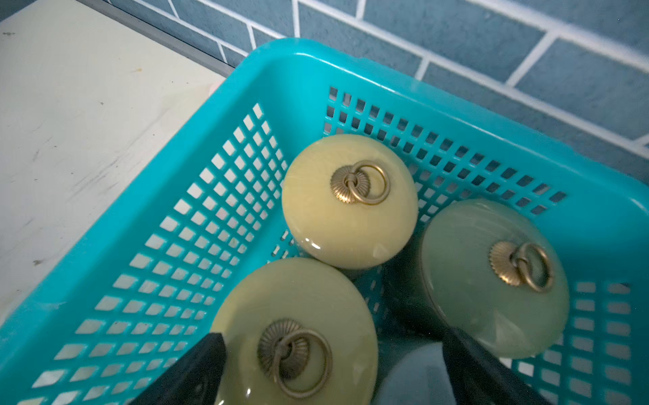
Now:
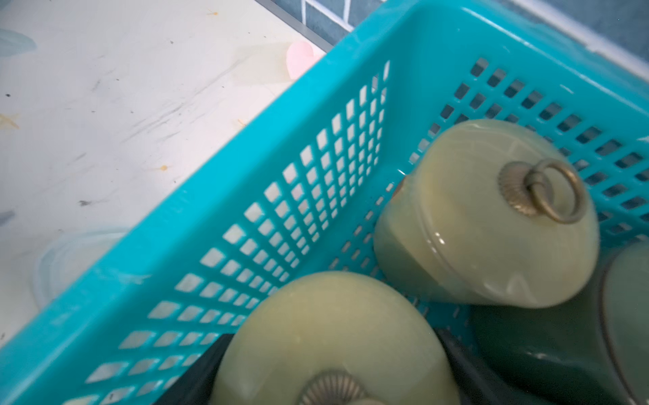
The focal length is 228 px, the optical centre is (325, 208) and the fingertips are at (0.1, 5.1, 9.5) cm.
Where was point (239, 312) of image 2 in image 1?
[173, 322]
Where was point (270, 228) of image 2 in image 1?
[181, 250]
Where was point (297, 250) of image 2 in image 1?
[223, 262]
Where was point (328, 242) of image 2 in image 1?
[260, 249]
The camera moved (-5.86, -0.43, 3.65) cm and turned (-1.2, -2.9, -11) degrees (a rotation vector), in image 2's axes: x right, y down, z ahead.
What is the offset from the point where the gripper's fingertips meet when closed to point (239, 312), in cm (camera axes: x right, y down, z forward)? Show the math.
Same point in image 1: (173, 322)
Lens distortion: small
Without the rotation = (173, 322) rotated by (1.2, 2.9, 11) degrees = (173, 284)
Parallax in x = 173 - 239 = -66 px
Pixels from centre = 173 - 325 = -152 px
Depth = (focal length * move right - pixels from centre * move ahead) / parallax = (228 * (-5.86) - (-152) * 3.65) / (-66) = (-1336.08 - (-554.8)) / (-66) = -781.28 / (-66) = 11.8 cm
Right of the camera: about -4.5 cm
Down from the camera: about 5.1 cm
From the fingertips = (right, down, depth) - fingertips = (-4.5, 5.1, 11.8) - (0.1, 5.1, 9.5) = (-4.6, 0.0, 2.3) cm
Would closing now pinch that exact spot? no
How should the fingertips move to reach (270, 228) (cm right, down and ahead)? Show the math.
Same point in image 1: (181, 250)
Lens distortion: small
Without the rotation = (181, 250) rotated by (1.2, 2.9, 11) degrees = (192, 218)
Parallax in x = 192 - 270 = -78 px
Pixels from centre = 192 - 325 = -133 px
Depth = (focal length * move right - pixels from centre * move ahead) / parallax = (228 * (-5.86) - (-133) * 3.65) / (-78) = (-1336.08 - (-485.45)) / (-78) = -850.63 / (-78) = 10.9 cm
Right of the camera = (x - centre x) * depth / focal length = (270 - 325) * 10.9 / 228 = -2.6 cm
Down from the camera = (y - centre y) * depth / focal length = (228 - 208) * 10.9 / 228 = 1.0 cm
From the fingertips = (right, down, depth) - fingertips = (-2.6, 1.0, 10.9) - (0.1, 5.1, 9.5) = (-2.7, -4.1, 1.4) cm
Would closing now pinch that exact spot? no
